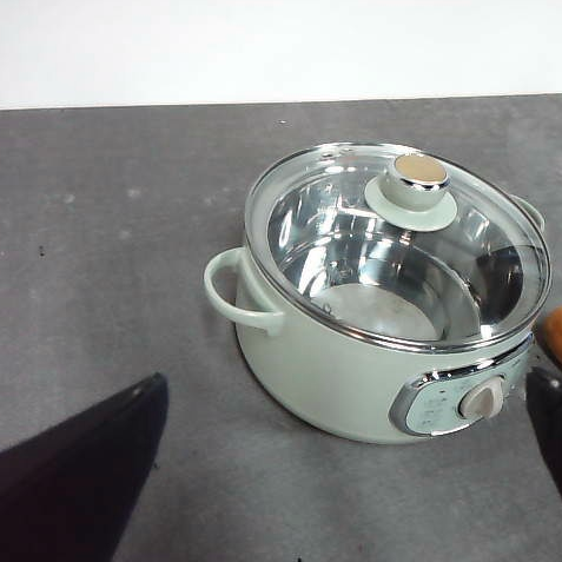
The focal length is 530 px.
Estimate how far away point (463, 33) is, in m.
0.854
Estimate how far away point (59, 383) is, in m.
0.426
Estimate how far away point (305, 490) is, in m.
0.397
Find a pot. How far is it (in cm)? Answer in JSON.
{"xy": [351, 363], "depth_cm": 34.5}
